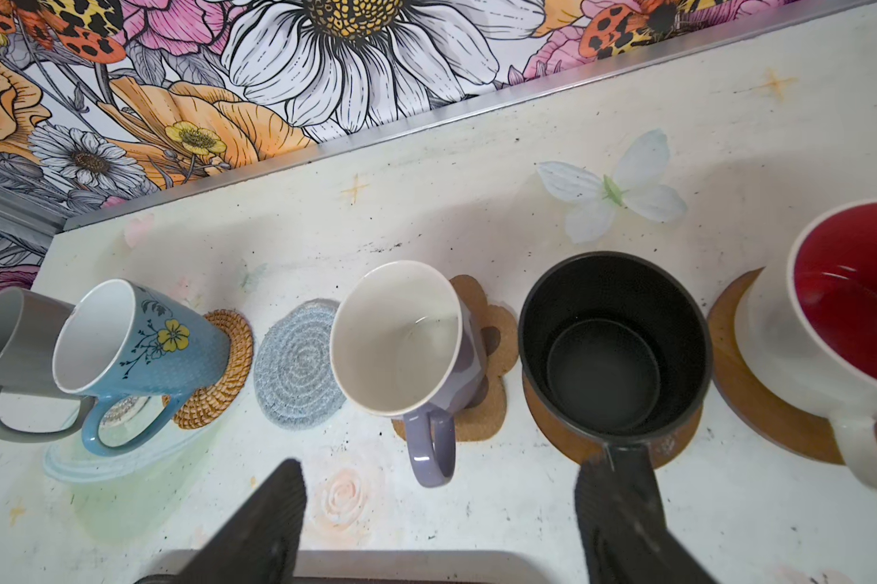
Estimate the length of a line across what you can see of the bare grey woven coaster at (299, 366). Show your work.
Actual size ≈ 10.4 cm
Opposite edges: (293, 309), (302, 430)
Size in the image = √((302 − 293)² + (430 − 309)²) = 121 px
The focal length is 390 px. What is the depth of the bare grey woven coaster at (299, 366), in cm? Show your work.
Distance from the camera = focal length × actual size ÷ size in the image = 390 × 10.4 ÷ 121 = 33.5 cm
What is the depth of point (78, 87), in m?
0.418
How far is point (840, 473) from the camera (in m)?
0.211
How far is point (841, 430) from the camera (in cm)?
19.3
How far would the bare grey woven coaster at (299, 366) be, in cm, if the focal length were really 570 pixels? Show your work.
Distance from the camera = focal length × actual size ÷ size in the image = 570 × 10.4 ÷ 121 = 49.0 cm
